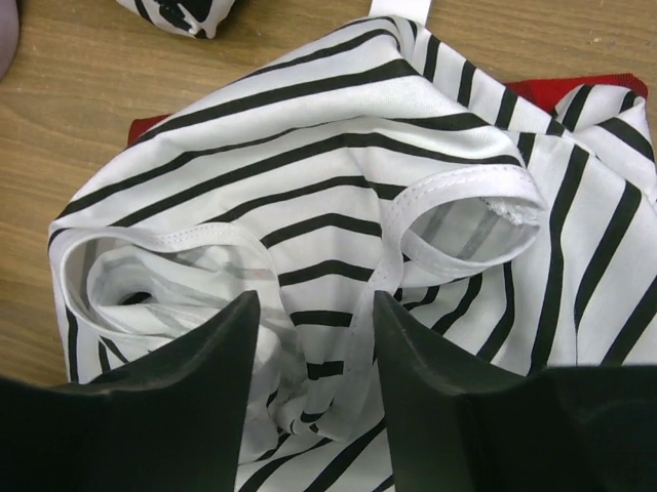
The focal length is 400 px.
Q: Answer this for the image: pixel (x=146, y=19) closer to the camera than pixel (x=379, y=408)? (Y/N)
A: N
Q: Which is the closer of the two, pixel (x=161, y=328) or pixel (x=398, y=85)?
A: pixel (x=398, y=85)
Q: Judge whether the plaid shirt at (x=590, y=88) lies more than 9 centimeters away from the camera. (Y/N)
A: Y
Q: what is distance of pixel (x=285, y=363) to the camera
A: 17.1 centimeters
Q: How far would I have to move to get from pixel (x=146, y=19) to pixel (x=285, y=363) in a straight line?
A: 20.6 centimeters
Q: Which is the far one, pixel (x=443, y=19) or pixel (x=286, y=81)?
A: pixel (x=443, y=19)
